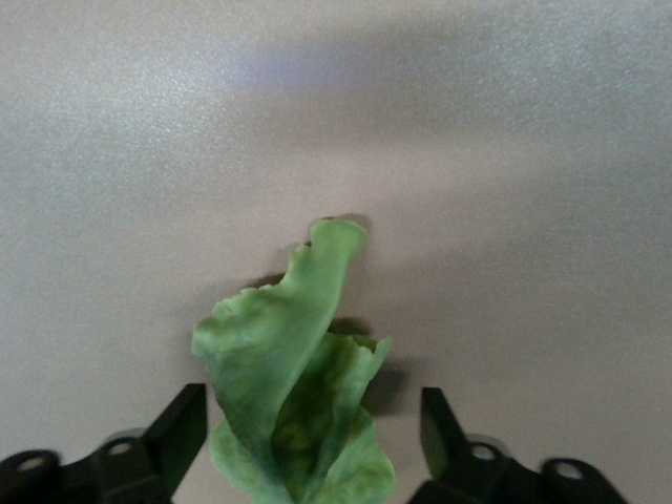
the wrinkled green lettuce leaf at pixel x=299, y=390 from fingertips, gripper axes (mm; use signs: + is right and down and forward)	(-2, -22, -32)
